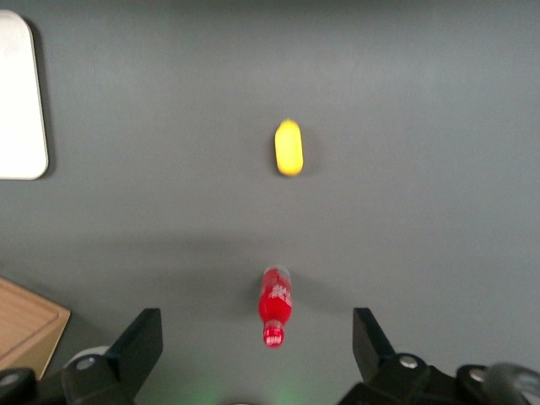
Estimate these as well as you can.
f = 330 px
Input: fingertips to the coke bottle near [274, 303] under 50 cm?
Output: yes
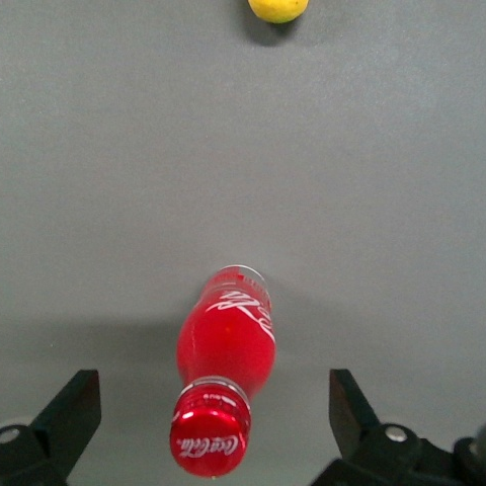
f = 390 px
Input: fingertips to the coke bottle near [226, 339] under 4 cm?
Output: yes
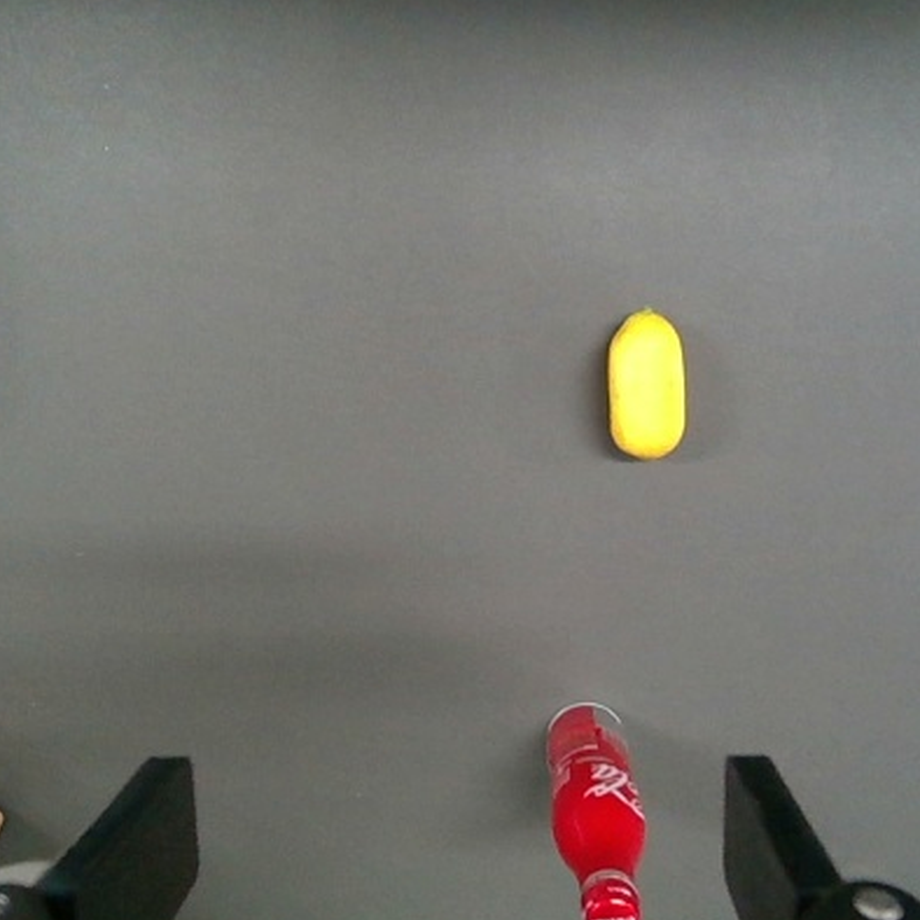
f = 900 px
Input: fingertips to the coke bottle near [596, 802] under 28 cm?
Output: no
